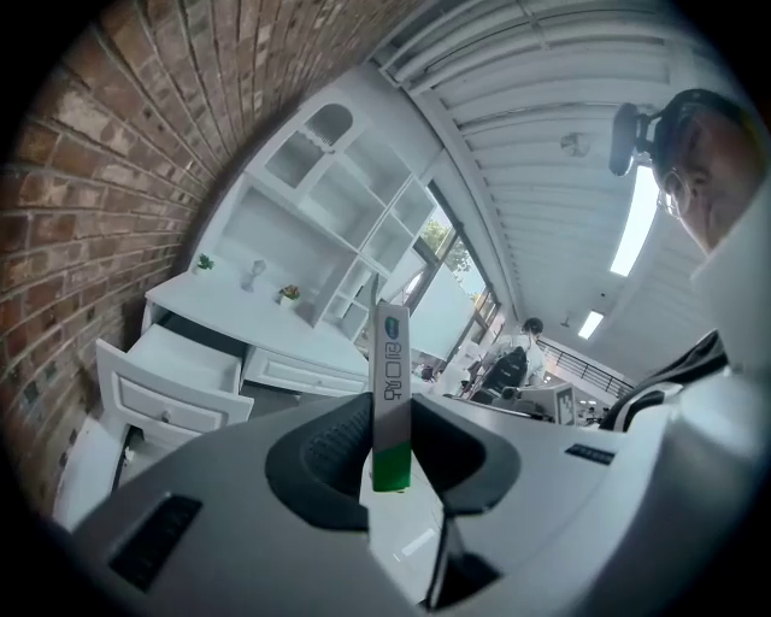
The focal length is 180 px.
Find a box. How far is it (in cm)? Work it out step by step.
Pixel: (388, 383)
Edge pixels: (372, 397), (410, 397)
Size in pixels = 410 - 372 = 38 px
Physical size: about 2.2 cm
Distance from the camera = focal length * physical size / size in pixels = 180 * 2.2 / 38 = 10.4 cm
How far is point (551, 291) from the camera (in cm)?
262.7
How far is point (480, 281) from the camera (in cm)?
316.5
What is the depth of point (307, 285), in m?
1.201
